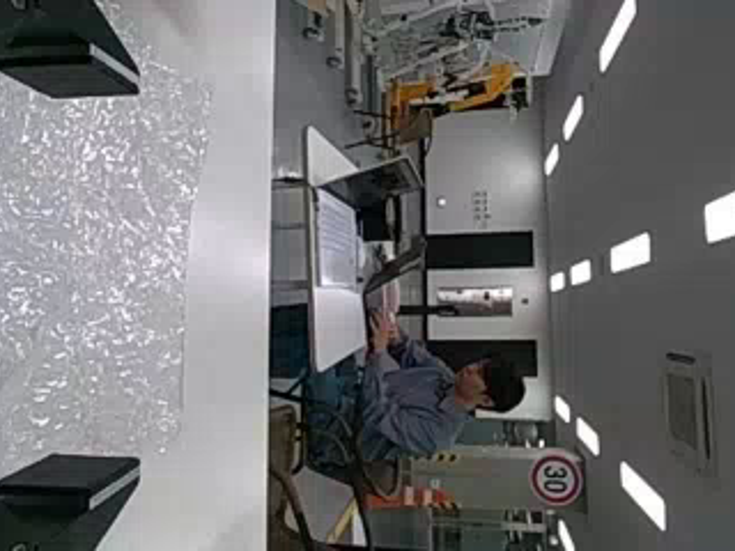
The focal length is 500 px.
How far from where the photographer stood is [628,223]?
15.644ft

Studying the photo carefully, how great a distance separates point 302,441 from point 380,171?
1145 millimetres

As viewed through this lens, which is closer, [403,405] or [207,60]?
[207,60]

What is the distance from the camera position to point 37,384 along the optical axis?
0.284 m

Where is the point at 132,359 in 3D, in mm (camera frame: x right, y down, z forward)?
(-163, 58, 349)

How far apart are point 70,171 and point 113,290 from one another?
0.266ft

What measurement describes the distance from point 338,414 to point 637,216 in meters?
3.928

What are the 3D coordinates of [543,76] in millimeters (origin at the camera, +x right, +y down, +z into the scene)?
(2630, -2972, 7345)

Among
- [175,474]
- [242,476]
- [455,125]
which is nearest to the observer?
[175,474]

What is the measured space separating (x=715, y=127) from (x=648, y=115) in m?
1.139

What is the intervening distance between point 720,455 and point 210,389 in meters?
3.766

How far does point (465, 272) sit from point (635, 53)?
3.788m

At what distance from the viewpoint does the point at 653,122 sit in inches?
164.47

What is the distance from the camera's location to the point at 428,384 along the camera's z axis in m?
1.937

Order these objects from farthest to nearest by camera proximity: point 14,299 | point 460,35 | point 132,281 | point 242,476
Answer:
point 460,35 > point 242,476 > point 132,281 > point 14,299

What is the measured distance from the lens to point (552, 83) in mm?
7364

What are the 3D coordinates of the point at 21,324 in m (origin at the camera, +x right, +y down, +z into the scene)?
(-0.186, 0.027, 0.271)

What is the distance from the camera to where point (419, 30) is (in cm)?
478.2

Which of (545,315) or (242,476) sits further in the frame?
(545,315)

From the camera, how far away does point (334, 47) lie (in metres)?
3.862

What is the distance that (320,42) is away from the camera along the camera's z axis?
363.5 cm

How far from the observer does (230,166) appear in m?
0.560

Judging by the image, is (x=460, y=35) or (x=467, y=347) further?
(x=467, y=347)
